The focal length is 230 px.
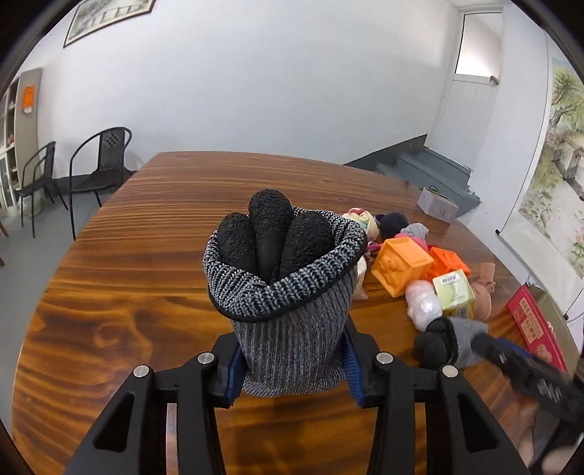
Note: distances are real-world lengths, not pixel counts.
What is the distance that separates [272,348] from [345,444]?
124 millimetres

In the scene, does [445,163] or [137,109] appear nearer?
[137,109]

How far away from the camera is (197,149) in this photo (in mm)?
1611

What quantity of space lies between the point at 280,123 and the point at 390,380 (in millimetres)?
1913

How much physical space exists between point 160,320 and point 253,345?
0.486 ft

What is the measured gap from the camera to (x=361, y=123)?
5.465 feet

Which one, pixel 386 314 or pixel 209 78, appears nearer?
pixel 386 314

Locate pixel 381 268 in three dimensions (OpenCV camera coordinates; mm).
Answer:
(109, 14, 272)

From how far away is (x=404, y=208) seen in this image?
0.540 metres

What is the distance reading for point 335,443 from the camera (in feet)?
0.400

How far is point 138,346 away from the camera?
0.482ft

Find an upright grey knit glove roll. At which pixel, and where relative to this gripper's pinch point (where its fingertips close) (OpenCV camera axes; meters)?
(292, 329), offset (-0.001, -0.011, -0.059)

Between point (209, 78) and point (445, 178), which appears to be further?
point (445, 178)

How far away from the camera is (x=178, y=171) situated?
452mm

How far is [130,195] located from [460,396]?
49.4cm

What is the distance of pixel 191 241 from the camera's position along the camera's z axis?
0.269m

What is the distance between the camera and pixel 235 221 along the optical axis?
8.3cm

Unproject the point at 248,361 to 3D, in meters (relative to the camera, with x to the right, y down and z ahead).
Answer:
(-0.020, 0.043, 0.085)
